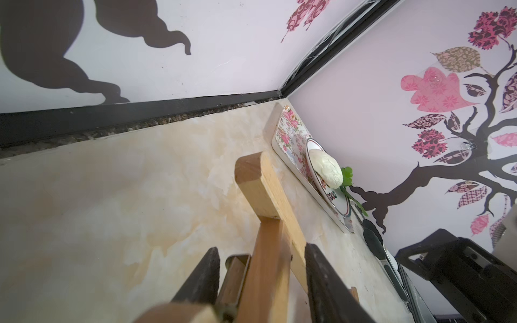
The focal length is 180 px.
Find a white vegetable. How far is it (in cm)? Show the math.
Location: (325, 165)
Opposite edges: (311, 149), (341, 184)
Span in pixels = sqrt((341 - 311)^2 + (184 - 149)^2) = 46 px
Real span: about 11.8 cm
Depth = focal length * real span / span in pixels = 180 * 11.8 / 46 = 46.2 cm
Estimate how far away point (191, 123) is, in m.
0.225
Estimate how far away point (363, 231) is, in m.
0.548
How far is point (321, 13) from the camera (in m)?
0.395
